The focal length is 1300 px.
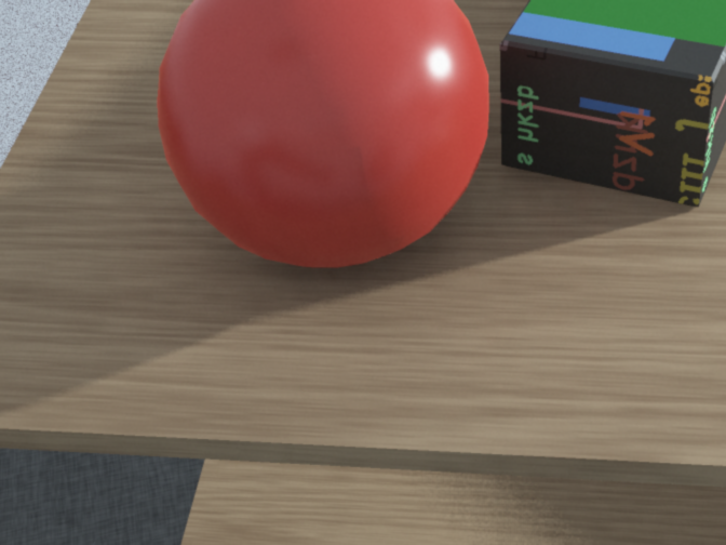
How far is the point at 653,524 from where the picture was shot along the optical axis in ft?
1.61

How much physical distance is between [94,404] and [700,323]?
128 mm

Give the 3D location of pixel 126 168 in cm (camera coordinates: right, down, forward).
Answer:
(-5.9, -2.6, 32.9)

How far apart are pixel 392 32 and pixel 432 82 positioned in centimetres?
1.3

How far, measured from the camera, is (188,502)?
794 mm

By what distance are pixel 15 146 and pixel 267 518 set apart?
0.719 feet

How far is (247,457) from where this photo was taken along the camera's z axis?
10.36 inches

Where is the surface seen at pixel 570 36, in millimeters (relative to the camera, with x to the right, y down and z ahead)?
(47, -53, 291)

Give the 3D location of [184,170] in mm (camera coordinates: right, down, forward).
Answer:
(-37, -21, 269)

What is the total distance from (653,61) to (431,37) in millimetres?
54

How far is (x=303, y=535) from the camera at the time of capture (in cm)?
50.1

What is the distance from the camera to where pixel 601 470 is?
251 millimetres

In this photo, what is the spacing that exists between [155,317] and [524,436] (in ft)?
0.29

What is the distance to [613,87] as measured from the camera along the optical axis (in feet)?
0.94

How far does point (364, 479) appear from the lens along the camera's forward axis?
1.702 feet

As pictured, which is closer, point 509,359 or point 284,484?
point 509,359

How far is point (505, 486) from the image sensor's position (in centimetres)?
51.1

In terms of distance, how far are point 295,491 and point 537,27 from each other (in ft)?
0.89

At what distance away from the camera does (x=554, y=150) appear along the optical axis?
30.6cm
